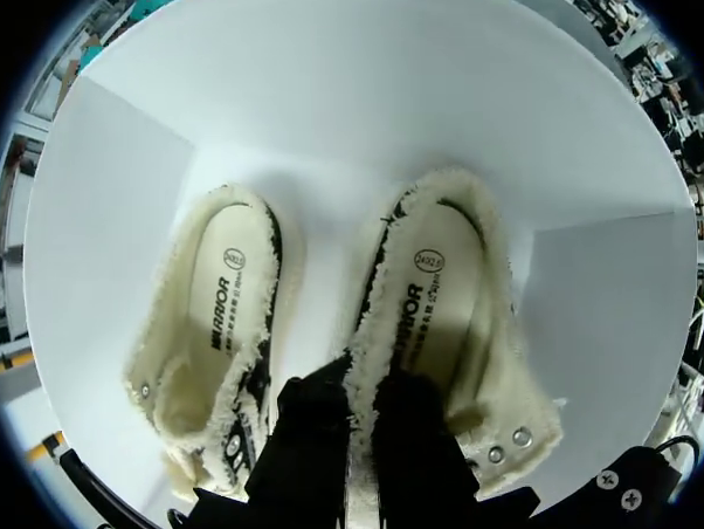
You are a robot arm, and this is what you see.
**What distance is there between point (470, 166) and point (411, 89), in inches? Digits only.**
2.5

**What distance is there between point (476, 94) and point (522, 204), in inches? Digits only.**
3.9

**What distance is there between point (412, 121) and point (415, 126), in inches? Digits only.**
0.2

